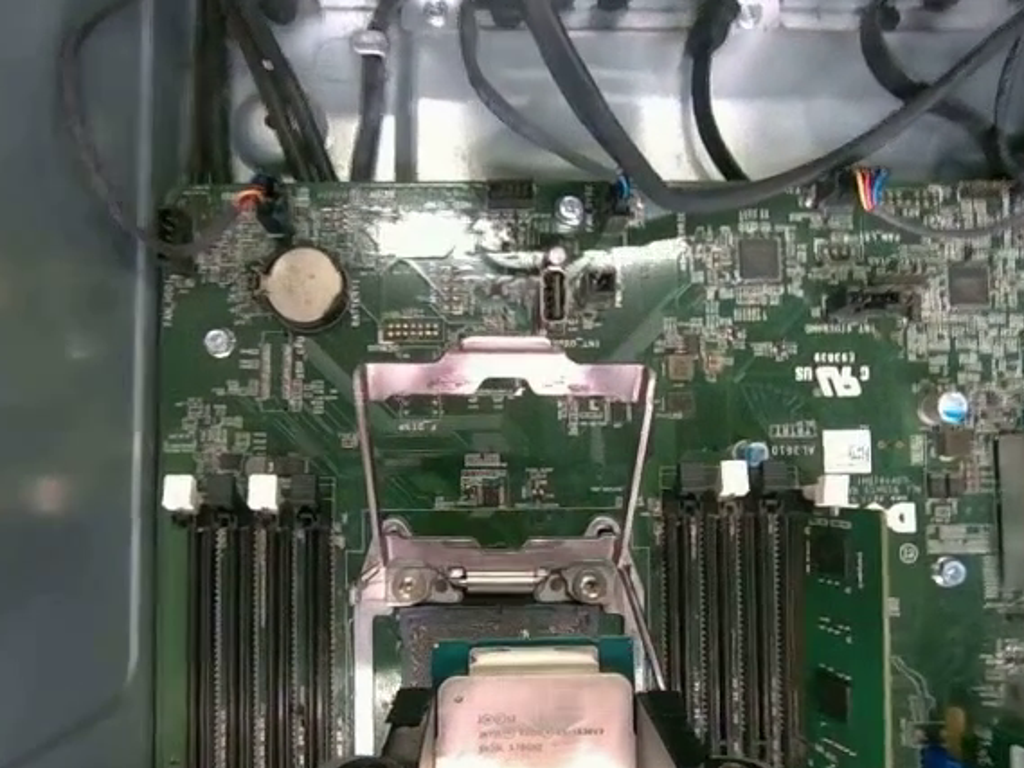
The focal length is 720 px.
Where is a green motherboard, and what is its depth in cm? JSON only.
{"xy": [839, 628], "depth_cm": 16.7}
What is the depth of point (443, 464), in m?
0.190
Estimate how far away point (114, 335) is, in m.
0.173
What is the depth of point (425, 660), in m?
0.178
